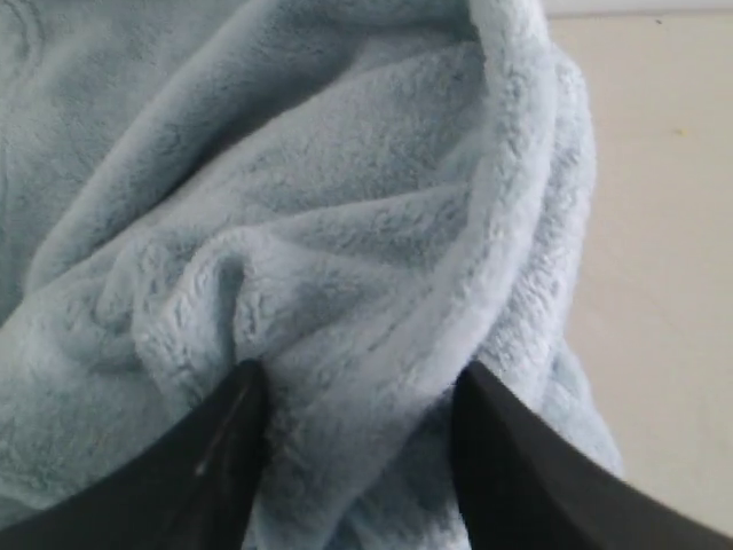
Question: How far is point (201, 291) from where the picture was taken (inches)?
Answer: 4.7

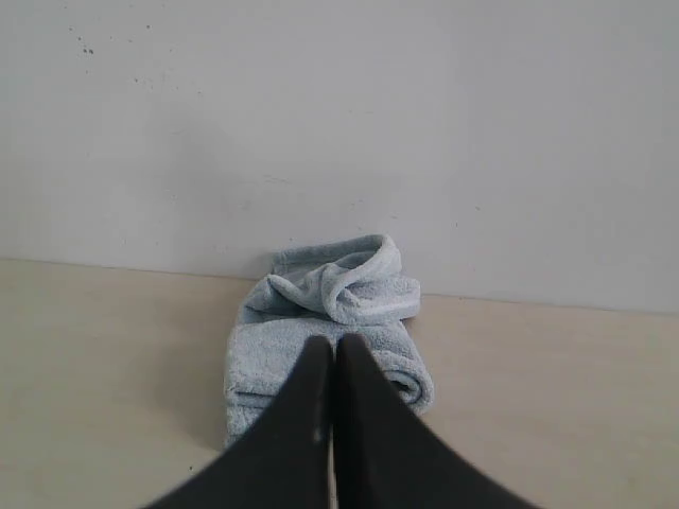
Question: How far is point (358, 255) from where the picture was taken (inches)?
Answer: 23.2

